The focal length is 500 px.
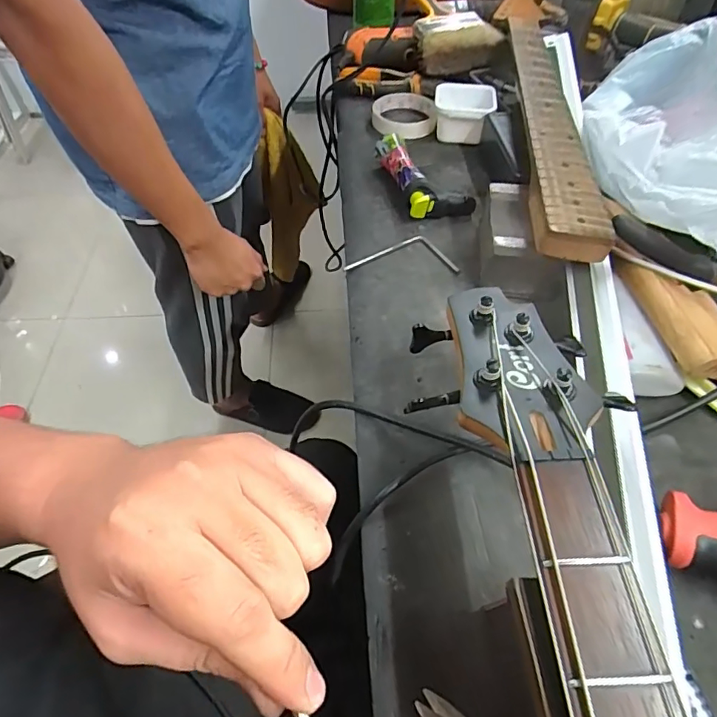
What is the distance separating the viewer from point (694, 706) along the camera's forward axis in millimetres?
267

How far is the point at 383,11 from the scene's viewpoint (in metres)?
0.780

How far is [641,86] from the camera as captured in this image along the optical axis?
522 millimetres

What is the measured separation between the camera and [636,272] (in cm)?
42.2

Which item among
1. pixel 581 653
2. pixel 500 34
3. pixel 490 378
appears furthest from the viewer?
pixel 500 34

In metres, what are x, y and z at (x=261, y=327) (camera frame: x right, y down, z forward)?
(-0.278, -0.088, 1.445)

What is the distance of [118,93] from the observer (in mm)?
451

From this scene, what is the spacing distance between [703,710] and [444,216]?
1.452 ft

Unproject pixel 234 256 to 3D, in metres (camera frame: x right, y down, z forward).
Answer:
(-0.153, -0.126, 0.626)

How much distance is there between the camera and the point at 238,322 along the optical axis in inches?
36.54

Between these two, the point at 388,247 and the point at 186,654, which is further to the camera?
the point at 388,247

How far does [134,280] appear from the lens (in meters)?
1.824

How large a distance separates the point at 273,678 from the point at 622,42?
0.813m

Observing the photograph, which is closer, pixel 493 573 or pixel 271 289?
pixel 493 573

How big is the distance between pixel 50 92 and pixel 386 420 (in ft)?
1.353

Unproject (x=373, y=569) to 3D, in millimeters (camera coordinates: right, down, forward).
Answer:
(10, 138, 330)

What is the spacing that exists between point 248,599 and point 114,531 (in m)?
0.050

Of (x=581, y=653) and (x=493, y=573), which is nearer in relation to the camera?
(x=581, y=653)

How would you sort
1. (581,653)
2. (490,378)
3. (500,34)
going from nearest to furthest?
(581,653), (490,378), (500,34)

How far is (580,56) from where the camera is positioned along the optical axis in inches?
26.80

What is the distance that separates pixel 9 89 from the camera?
1929 mm

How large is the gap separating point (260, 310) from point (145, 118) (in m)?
0.934

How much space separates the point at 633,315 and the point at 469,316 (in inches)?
6.25
